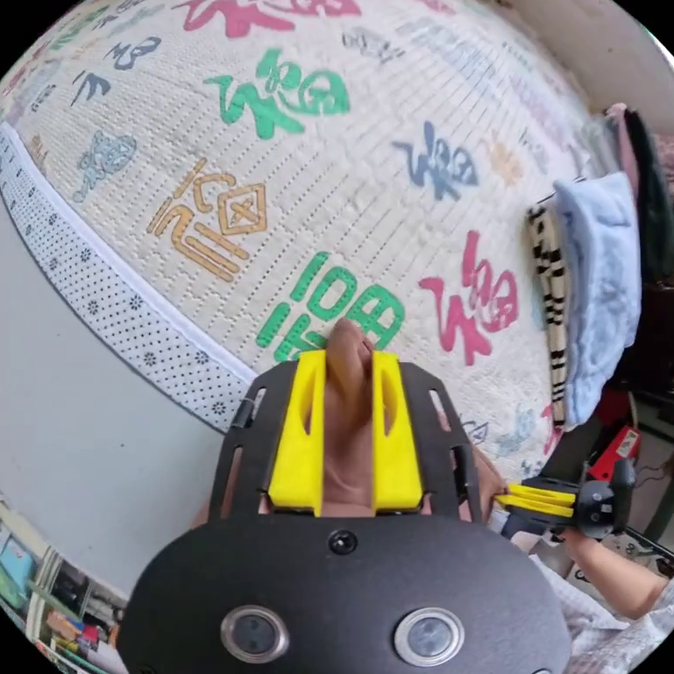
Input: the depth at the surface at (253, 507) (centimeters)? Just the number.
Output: 5.5
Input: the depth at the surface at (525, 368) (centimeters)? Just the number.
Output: 23.2
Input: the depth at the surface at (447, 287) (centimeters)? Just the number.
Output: 18.6
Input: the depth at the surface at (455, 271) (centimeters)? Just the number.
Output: 18.6
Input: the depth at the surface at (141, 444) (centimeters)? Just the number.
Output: 13.6
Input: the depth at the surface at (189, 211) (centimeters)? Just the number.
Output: 13.4
